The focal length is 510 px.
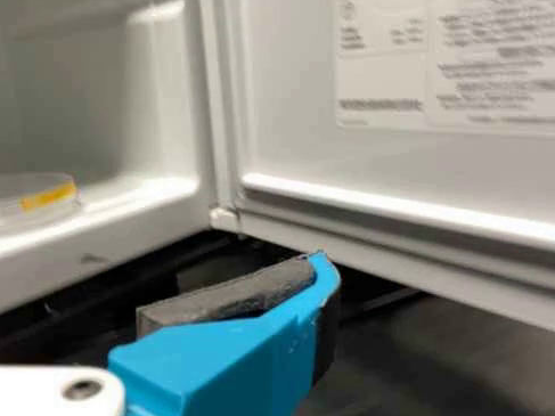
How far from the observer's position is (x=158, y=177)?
0.407 m

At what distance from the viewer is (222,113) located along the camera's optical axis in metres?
0.361

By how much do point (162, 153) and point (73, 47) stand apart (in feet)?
0.444

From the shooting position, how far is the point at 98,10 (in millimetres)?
404

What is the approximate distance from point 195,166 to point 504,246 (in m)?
0.227

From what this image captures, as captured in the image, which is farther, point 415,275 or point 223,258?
point 223,258

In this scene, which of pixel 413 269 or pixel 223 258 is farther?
pixel 223 258

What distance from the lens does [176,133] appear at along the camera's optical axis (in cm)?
38.2

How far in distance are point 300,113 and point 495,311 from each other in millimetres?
149

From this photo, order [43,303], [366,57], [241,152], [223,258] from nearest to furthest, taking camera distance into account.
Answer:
[366,57] < [43,303] < [241,152] < [223,258]

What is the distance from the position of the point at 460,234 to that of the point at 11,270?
0.234 meters

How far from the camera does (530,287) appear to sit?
22.4 cm

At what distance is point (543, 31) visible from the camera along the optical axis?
0.197m

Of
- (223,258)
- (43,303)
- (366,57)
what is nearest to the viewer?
(366,57)

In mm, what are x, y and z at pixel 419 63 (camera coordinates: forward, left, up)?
(239, -65, 66)

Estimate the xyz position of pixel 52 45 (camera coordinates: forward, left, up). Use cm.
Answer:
(45.6, 20.3, 14.8)

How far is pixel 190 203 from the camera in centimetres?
38.2

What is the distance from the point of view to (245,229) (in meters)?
0.376

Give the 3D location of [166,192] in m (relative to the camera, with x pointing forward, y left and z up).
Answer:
(0.380, 0.083, 0.012)

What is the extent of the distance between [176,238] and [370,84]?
7.32 inches

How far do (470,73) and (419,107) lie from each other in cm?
2.8

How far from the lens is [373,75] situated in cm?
26.0

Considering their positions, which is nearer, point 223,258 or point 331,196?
point 331,196
